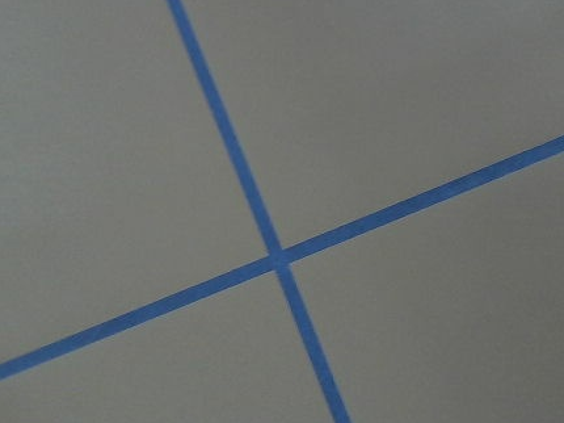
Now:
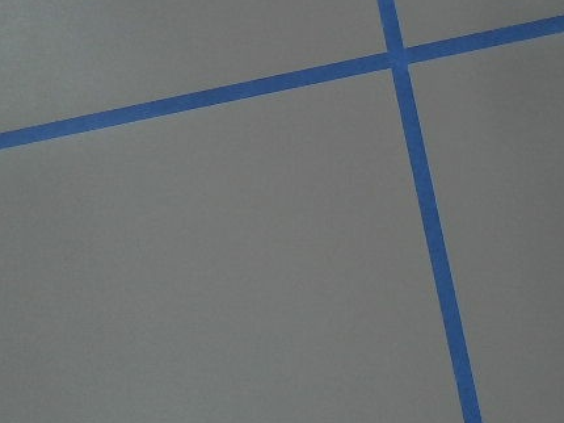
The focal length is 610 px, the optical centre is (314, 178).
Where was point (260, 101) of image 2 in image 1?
[163, 321]
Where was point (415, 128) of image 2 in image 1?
[305, 321]
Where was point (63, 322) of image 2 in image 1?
out of view
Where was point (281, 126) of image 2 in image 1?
[185, 341]
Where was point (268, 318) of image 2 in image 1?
out of view
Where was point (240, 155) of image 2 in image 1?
[152, 375]
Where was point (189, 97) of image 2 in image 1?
[99, 329]
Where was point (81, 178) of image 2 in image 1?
[12, 421]
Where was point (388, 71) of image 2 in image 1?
[272, 273]
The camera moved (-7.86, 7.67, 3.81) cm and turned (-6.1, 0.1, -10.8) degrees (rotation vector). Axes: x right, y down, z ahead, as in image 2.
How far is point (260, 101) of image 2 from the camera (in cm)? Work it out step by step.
Same point in image 1: (163, 321)
Lens distortion: small
Corrected for the turn = (163, 321) rotated by (6.1, -0.1, 10.8) degrees = (147, 224)
Shift in y = 224 - 101 = 123 px
Pixels from centre = 224 - 178 = 46 px
Depth = (focal length * move down - pixels from centre * move ahead) / shift = (610 * 7.67 - 46 * 3.81) / 123 = (4678.7 - 175.26) / 123 = 4503.44 / 123 = 36.6 cm
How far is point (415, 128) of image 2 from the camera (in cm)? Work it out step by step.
Same point in image 1: (305, 321)
Lens distortion: small
Corrected for the turn = (305, 321) rotated by (6.1, -0.1, 10.8) degrees = (284, 250)
Shift in x = 284 - 415 = -131 px
Pixels from centre = 284 - 314 = -30 px
Depth = (focal length * move right - pixels from centre * move ahead) / shift = (610 * (-7.86) - (-30) * 3.81) / (-131) = (-4794.6 - (-114.3)) / (-131) = -4680.3 / (-131) = 35.7 cm
